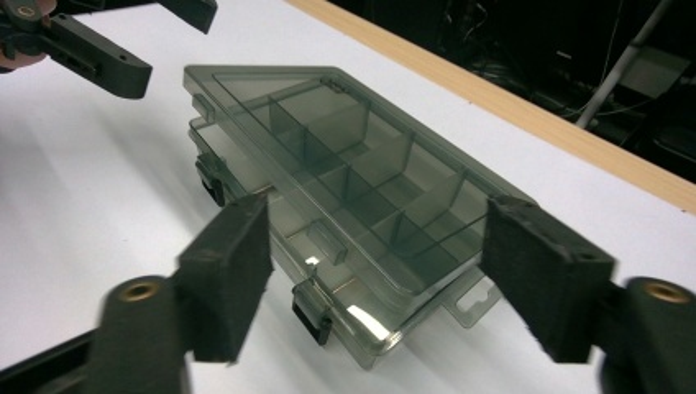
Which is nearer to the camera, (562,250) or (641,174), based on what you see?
(562,250)

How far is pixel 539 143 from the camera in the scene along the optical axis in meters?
0.332

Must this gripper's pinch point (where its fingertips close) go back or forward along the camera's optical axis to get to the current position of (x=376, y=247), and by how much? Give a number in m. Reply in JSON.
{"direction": "forward", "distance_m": 0.092}

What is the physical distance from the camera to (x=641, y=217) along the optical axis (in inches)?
10.84

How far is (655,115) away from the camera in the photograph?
0.847m

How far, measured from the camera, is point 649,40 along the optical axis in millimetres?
1184

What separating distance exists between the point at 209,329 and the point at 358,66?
0.386m

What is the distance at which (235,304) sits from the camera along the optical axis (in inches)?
2.84

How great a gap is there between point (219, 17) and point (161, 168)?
0.291 meters

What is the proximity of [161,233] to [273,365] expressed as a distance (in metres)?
0.113

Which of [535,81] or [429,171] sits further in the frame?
[535,81]

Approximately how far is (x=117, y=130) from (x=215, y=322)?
0.953ft

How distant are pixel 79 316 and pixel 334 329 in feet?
0.450

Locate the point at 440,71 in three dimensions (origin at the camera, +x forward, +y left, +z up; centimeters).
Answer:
(46.1, -12.2, 16.3)

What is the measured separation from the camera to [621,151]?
1.232ft

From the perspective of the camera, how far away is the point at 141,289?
0.065m

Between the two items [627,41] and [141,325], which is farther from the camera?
[627,41]

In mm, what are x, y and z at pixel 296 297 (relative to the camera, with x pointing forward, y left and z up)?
(182, 26, -52)

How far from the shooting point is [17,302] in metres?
0.191

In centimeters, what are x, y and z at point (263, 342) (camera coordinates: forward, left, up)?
(18.9, 4.4, -7.7)

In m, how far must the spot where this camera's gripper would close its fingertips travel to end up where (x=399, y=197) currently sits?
0.159

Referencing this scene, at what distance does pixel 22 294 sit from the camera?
0.194 meters

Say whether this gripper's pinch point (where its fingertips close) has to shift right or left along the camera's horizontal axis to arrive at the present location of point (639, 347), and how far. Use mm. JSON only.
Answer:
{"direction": "right", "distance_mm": 36}

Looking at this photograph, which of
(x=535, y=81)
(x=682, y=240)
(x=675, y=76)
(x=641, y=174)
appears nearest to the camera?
(x=682, y=240)

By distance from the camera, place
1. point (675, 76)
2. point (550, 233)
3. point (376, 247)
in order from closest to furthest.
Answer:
point (550, 233) < point (376, 247) < point (675, 76)

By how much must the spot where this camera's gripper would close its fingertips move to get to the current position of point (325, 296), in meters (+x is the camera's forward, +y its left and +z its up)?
(0.061, 0.019, -0.040)

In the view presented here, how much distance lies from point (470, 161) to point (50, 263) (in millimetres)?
268
